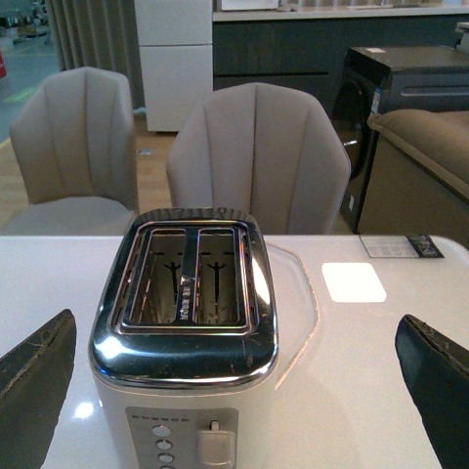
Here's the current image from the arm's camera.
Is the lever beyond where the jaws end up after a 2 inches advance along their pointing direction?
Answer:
yes
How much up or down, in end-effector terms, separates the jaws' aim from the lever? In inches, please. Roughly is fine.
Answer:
down: 9 inches
